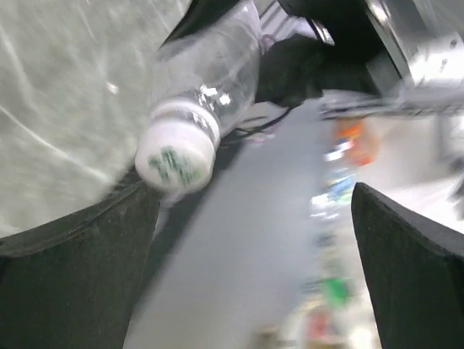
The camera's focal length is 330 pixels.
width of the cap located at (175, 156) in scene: 30 mm
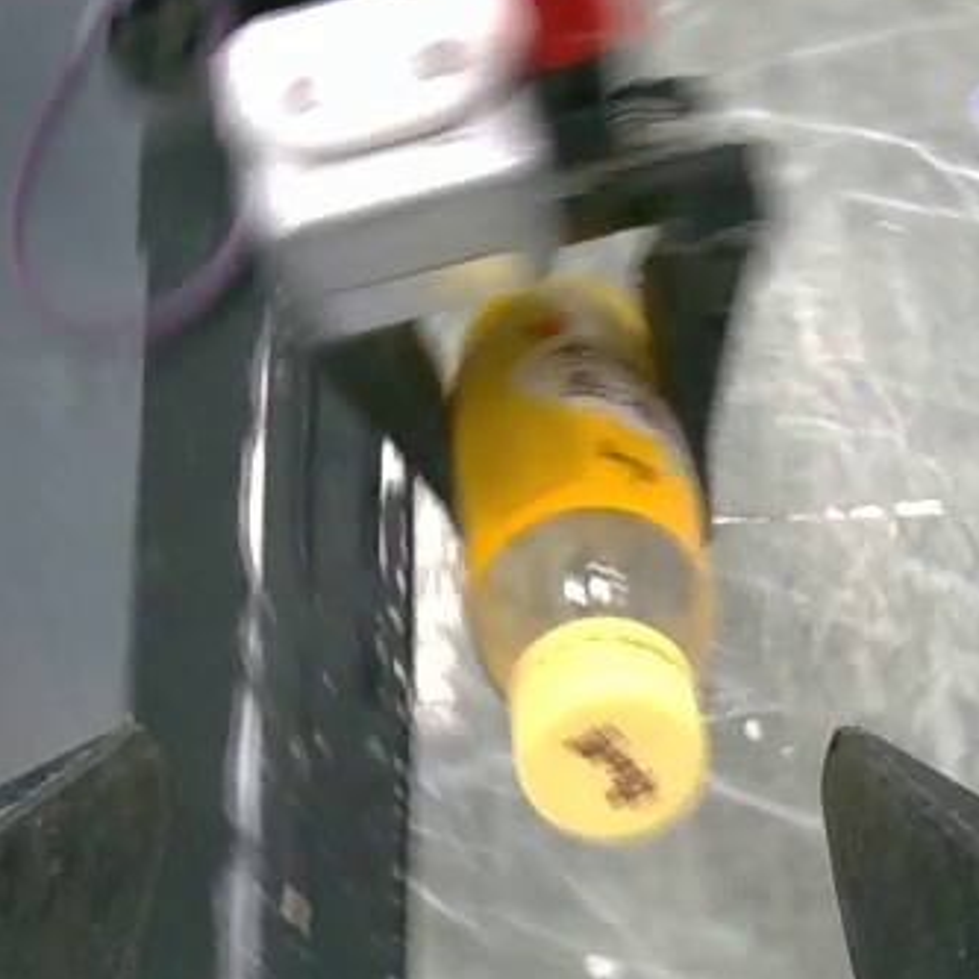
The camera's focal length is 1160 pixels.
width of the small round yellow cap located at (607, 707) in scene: 29 mm
